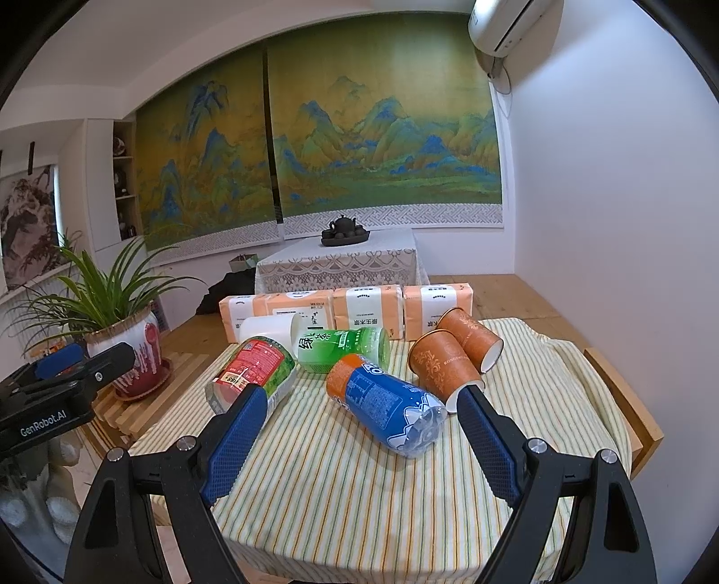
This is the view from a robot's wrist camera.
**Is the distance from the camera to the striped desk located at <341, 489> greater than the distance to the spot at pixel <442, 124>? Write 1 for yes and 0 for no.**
0

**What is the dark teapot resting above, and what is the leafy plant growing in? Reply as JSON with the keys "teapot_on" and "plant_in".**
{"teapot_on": "table with a white lace cloth", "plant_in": "pot"}

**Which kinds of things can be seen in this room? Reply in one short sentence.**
There are plastic bottles, paper cups, orange tissue-style packs, a potted plant, a teapot, cloth-covered tables, landscape blinds, an air conditioner and black gripper jaws.

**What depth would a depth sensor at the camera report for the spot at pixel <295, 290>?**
The depth is 121.3 centimeters.

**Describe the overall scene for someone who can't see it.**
An indoor room with pale walls has a cloth-covered table in the foreground, where several items lie on their sides in front of a row of packs. Behind it, a second table stands before windows covered by green and blue mountain landscape blinds. Black gripper parts with blue pads reach in from the bottom of the view.

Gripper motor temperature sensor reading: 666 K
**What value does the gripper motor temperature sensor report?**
666 K

